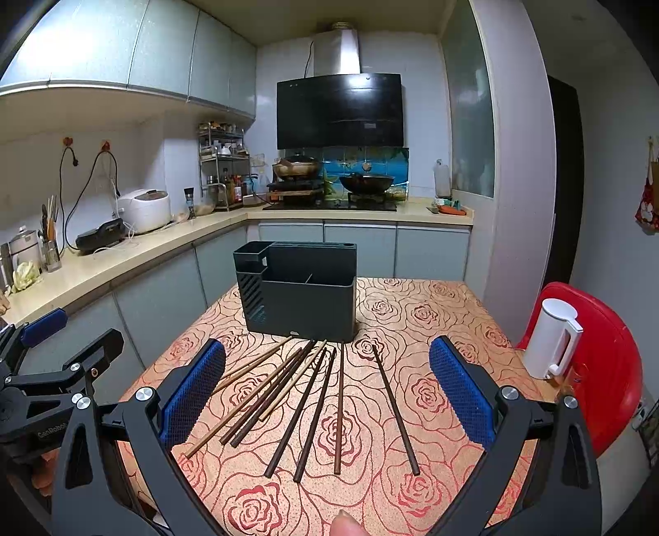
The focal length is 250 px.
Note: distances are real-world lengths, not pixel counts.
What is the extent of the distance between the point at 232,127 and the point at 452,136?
152.3 cm

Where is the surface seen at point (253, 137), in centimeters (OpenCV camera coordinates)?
(-57.0, -101.9, 170.7)

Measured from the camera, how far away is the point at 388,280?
0.689 metres

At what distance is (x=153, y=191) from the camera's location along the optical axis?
3.295ft

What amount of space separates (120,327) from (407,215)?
1267 mm

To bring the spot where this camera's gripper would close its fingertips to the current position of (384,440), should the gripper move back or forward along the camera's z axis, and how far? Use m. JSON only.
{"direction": "forward", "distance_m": 0.122}

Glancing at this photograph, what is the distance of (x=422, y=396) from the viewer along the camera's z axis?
1.022 feet

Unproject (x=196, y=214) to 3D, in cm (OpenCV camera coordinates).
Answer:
(-77.0, -33.2, 133.3)

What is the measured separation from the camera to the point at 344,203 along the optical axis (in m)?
1.413

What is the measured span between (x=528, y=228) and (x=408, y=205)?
0.782m

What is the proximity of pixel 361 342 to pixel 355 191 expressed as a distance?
1.122 m

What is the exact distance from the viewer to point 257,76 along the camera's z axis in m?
1.511

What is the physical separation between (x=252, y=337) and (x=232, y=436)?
8.95 inches

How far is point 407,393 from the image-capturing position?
1.052 feet

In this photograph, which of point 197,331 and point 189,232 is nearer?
point 197,331

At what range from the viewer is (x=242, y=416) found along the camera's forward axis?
0.924ft

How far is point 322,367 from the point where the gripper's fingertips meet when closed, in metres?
0.285

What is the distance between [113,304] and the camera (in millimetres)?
566

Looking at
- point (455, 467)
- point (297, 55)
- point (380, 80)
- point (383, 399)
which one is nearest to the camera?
point (455, 467)

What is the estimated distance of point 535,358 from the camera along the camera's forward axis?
54.2 centimetres

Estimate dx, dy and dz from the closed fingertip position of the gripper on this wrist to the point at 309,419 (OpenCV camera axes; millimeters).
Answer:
(-24, 156, 159)

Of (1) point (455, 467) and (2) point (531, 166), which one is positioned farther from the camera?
(2) point (531, 166)

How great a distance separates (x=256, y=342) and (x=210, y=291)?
758 mm

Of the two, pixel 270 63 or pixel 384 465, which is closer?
pixel 384 465

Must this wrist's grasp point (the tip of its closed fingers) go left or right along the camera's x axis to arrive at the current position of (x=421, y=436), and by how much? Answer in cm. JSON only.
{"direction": "right", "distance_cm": 11.5}

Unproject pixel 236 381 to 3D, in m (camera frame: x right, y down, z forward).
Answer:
(-0.142, 0.173, 0.351)

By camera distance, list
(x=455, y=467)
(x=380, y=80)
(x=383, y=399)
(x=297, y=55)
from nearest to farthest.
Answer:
(x=455, y=467) < (x=383, y=399) < (x=380, y=80) < (x=297, y=55)
